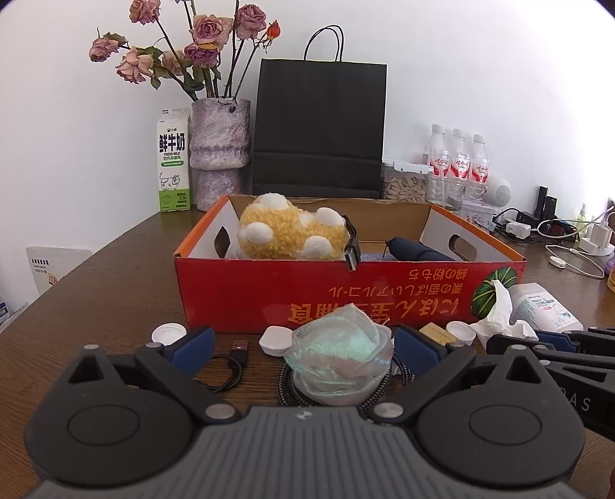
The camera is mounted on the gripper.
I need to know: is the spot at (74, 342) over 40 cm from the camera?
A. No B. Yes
A.
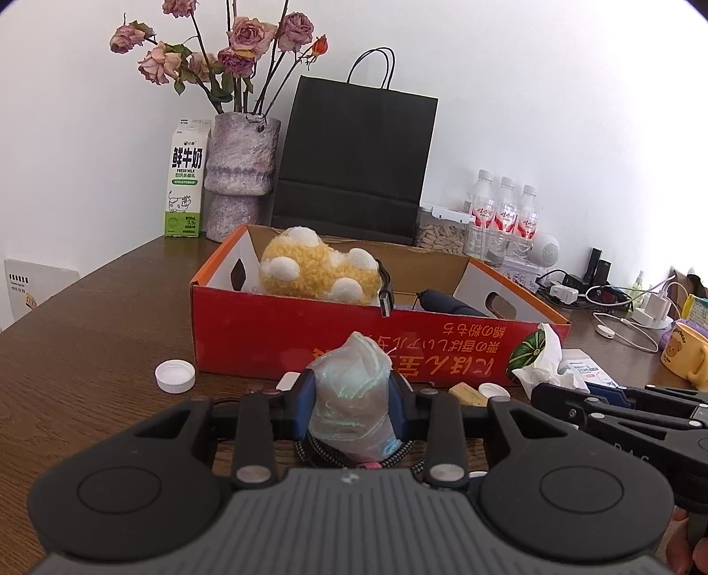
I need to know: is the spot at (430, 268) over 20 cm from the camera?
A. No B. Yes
B.
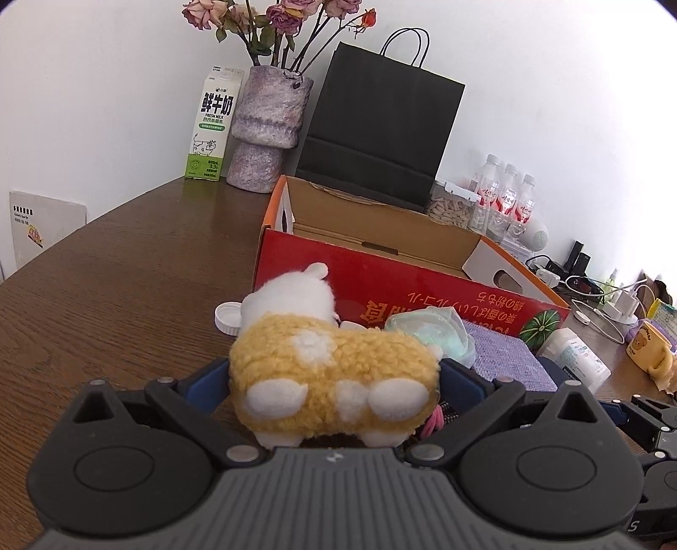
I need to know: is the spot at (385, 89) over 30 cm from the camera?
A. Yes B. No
A.
